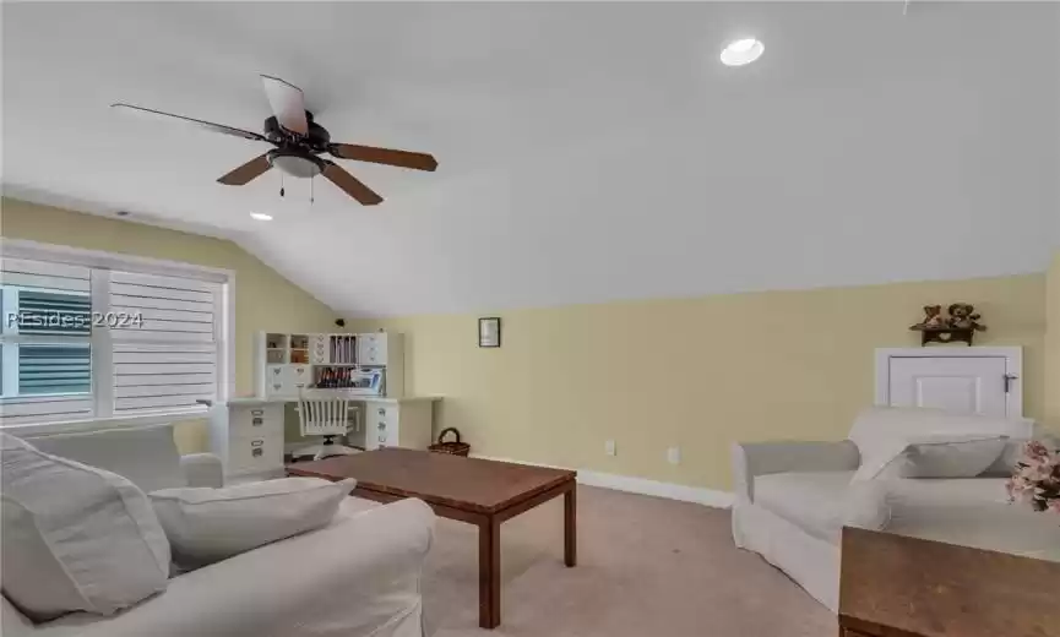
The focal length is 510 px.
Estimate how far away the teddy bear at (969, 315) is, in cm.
307.8
